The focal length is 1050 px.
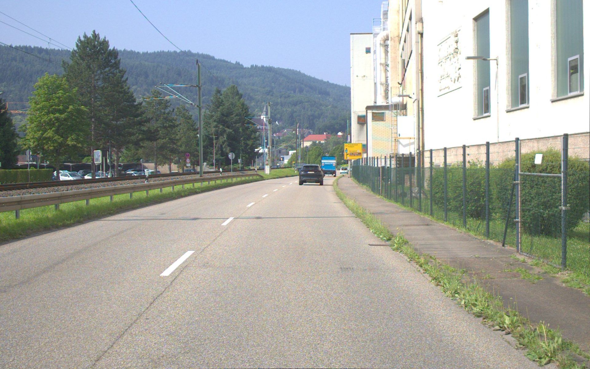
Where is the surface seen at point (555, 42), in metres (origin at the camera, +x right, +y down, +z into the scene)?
(7.79, -4.08, 31.29)

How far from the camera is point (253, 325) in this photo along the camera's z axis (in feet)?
33.6

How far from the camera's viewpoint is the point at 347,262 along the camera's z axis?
16.6 meters

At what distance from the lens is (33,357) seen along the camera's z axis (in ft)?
27.3

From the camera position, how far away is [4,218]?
889 inches

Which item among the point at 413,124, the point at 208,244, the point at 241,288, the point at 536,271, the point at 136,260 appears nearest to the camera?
the point at 241,288

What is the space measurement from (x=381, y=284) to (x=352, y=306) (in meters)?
2.22

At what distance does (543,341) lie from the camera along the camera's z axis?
29.2 feet

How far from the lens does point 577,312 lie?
10.7 m

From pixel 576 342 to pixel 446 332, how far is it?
1471mm

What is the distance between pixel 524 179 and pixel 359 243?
4.65 m

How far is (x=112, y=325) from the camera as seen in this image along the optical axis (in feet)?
32.7

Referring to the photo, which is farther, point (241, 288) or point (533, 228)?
point (533, 228)

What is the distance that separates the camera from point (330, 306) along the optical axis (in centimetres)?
1169

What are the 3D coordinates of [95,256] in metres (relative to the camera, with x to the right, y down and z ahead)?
(-3.23, 1.23, 17.19)

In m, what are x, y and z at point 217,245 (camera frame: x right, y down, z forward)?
(-1.42, 1.21, 19.70)

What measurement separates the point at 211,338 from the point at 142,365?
134 cm

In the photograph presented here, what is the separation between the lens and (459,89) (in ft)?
153

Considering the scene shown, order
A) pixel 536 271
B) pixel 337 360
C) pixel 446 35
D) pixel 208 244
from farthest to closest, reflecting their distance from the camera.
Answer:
pixel 446 35 > pixel 208 244 > pixel 536 271 > pixel 337 360

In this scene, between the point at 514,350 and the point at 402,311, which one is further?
the point at 402,311

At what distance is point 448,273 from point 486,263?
1.34 metres

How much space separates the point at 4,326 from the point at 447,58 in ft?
137

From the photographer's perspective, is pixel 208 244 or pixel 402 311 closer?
pixel 402 311
